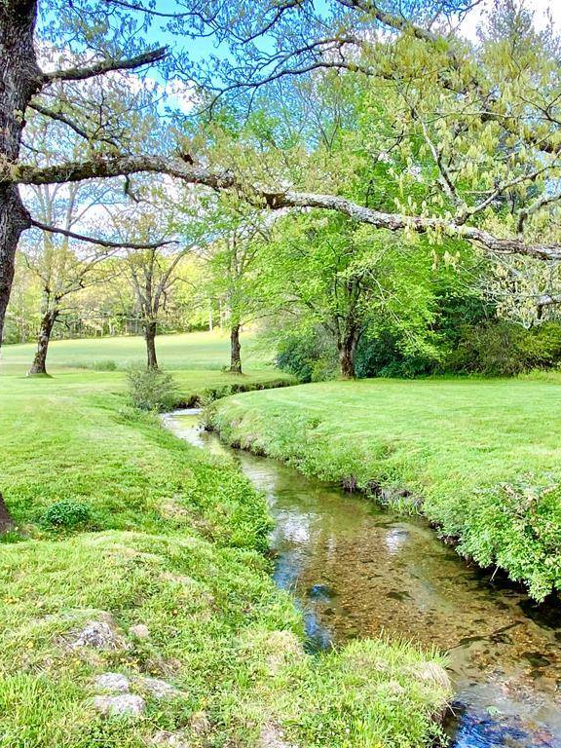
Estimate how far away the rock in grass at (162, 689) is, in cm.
354.5
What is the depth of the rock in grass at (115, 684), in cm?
341.0
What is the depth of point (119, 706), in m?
3.223
